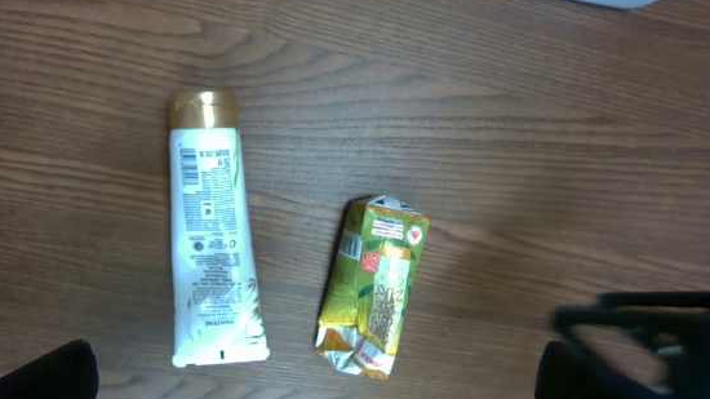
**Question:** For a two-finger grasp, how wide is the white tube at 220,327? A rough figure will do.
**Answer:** 6 centimetres

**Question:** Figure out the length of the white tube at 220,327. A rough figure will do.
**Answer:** 21 centimetres

